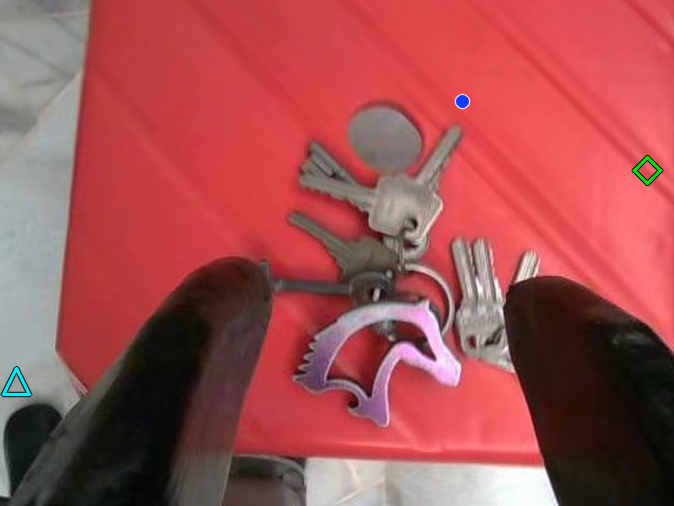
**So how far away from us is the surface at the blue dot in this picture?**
It's about 20.3 cm away.

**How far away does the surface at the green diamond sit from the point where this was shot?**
I'd say 19.9 cm.

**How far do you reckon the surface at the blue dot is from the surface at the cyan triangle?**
I'd say 63.2 cm.

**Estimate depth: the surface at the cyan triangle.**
Depth: 62.9 cm.

